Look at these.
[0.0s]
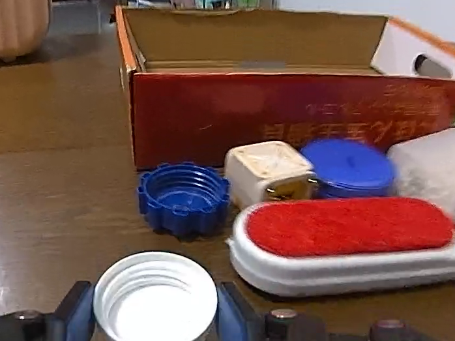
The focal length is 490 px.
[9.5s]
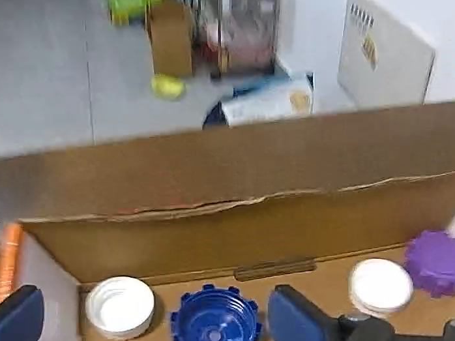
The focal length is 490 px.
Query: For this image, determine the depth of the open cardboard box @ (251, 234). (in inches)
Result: ~12.2 in
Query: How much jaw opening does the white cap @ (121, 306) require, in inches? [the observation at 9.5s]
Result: ~1.7 in
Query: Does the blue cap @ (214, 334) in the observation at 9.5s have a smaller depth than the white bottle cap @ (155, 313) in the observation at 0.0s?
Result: no
